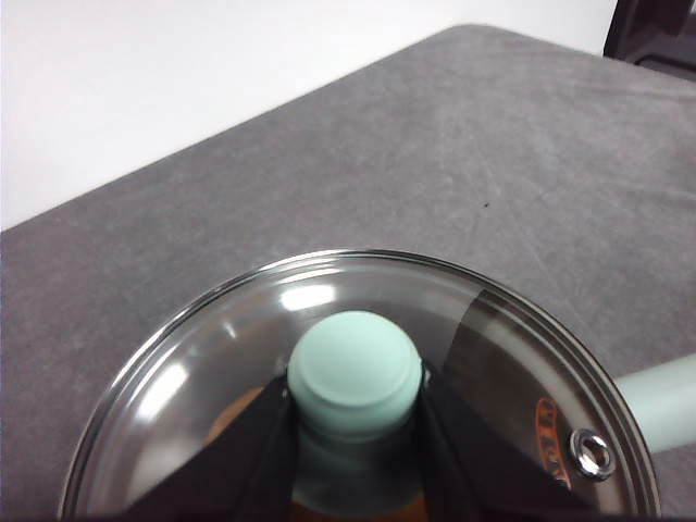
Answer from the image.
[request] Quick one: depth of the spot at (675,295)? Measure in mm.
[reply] The spot at (675,295) sits about 365 millimetres away.
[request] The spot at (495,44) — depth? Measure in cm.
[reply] Roughly 69.3 centimetres.
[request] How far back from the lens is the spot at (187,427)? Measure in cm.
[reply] It's about 16.0 centimetres away.
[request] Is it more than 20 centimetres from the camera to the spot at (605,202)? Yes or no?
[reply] Yes.
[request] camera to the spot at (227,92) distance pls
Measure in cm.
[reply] Depth: 53.0 centimetres.
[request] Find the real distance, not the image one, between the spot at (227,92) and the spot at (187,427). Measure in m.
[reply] Somewhere around 0.445 metres.
